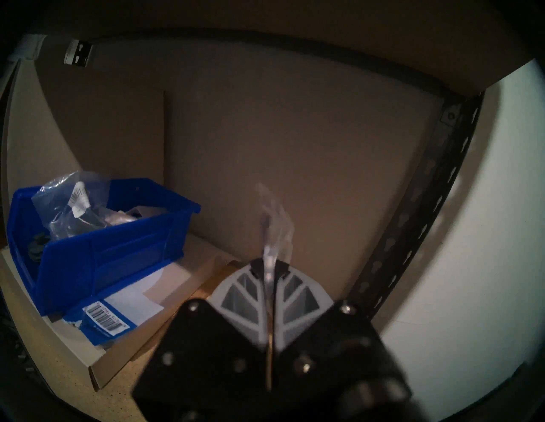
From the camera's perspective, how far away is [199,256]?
0.289 metres

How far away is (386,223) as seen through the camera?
281mm

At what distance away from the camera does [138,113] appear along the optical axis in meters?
0.297

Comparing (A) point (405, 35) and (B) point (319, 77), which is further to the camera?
(B) point (319, 77)

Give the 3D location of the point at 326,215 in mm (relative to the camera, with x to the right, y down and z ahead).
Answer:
(83, 8, 308)

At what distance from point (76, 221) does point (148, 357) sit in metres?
0.150

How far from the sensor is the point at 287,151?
310 mm

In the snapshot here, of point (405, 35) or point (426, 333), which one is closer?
point (405, 35)

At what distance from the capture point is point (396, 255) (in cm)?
26.5

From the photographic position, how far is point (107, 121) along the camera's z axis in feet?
0.819

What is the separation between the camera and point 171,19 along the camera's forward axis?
0.272 m

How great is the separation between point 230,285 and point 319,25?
0.894 feet

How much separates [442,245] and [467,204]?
0.066m

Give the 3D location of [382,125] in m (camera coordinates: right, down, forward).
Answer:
(0.146, -0.111, 0.256)

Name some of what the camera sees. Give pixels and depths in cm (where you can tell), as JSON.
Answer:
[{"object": "flat tan carton", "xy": [123, 347], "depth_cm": 15.1}, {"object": "small clear plastic bag", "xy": [272, 217]}, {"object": "blue-and-white labelled packet", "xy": [109, 317], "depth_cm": 15.2}]

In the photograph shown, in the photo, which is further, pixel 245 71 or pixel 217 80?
pixel 217 80

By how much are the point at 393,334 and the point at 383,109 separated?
34.6cm

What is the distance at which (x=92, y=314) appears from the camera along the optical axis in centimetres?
14.7
